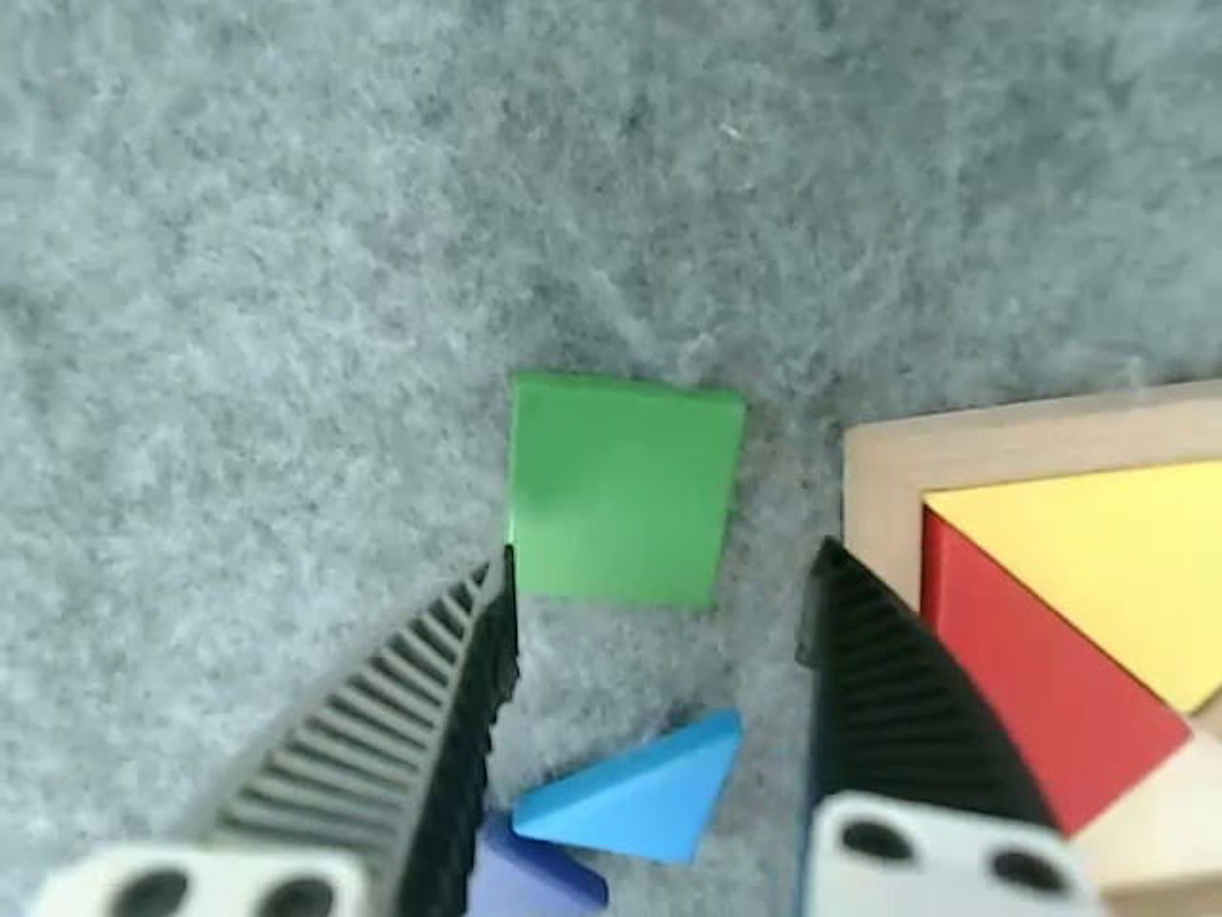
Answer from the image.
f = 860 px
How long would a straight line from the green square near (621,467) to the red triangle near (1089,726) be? ~0.100 m.
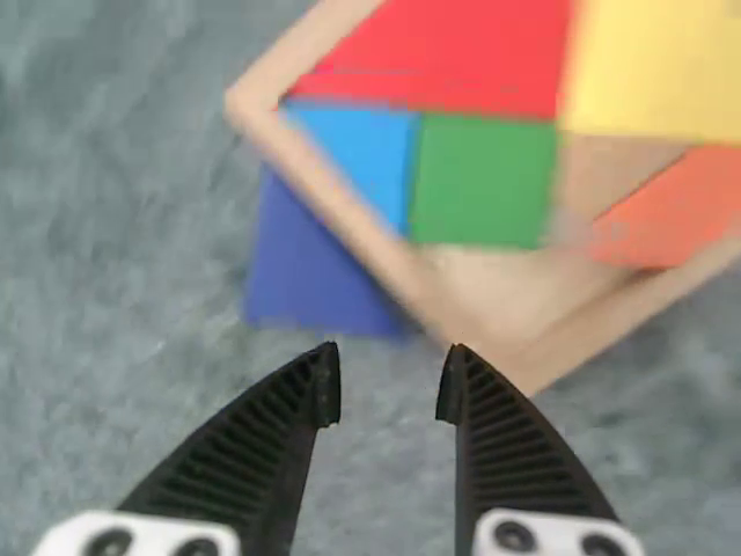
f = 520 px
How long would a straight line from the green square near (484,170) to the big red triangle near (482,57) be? ~0.028 m.
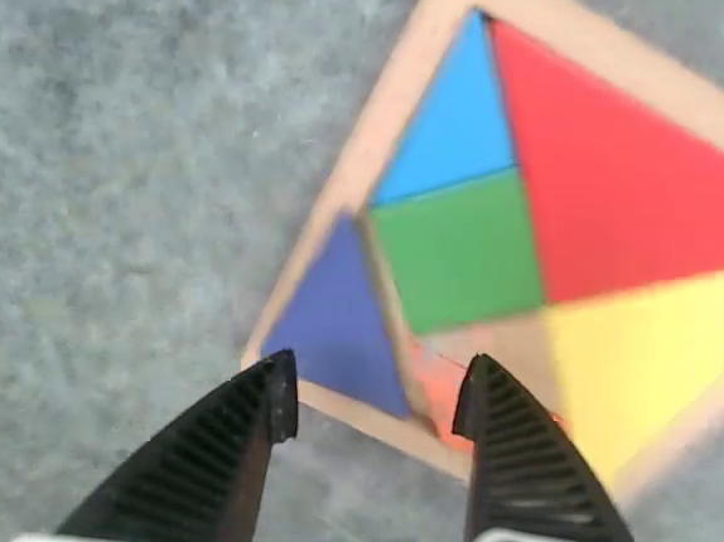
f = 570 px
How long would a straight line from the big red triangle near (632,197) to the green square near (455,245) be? ~0.044 m.
